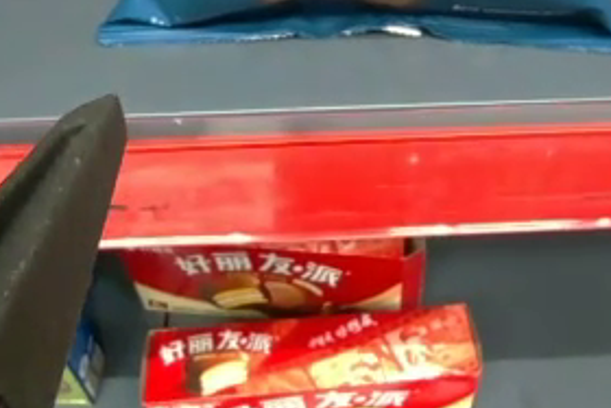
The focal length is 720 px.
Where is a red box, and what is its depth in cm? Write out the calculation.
Pixel: (319, 382)
Edges: (142, 399), (481, 368)
Apparent size = √((481 - 142)² + (399 - 368)²) = 340 px
Physical size ≈ 23.5 cm
Distance = focal length × physical size / apparent size = 720 × 23.5 / 340 = 49.8 cm
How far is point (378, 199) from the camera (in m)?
0.26
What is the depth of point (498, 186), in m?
0.26
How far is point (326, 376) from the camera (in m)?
0.49
